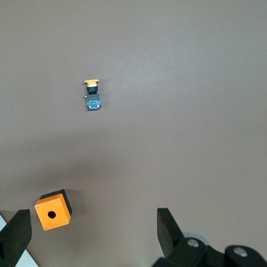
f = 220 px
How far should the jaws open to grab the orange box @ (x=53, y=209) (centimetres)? 8.1 centimetres
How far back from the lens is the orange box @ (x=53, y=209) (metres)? 0.571 metres
